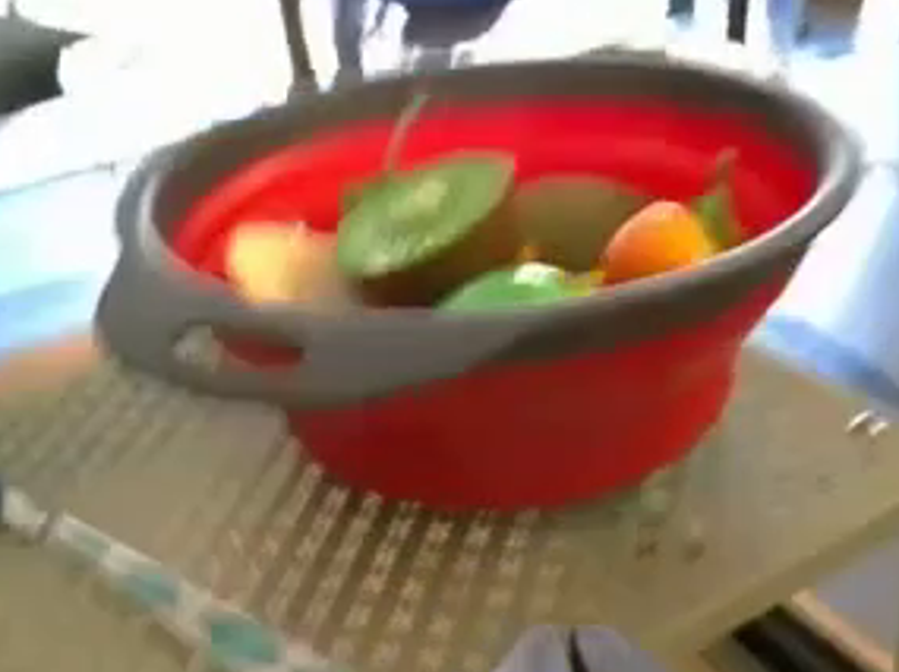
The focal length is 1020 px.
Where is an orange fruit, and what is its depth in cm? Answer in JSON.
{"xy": [657, 244], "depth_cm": 23.4}
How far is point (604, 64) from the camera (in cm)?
34.6
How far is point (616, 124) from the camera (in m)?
0.35
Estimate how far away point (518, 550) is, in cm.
26.6
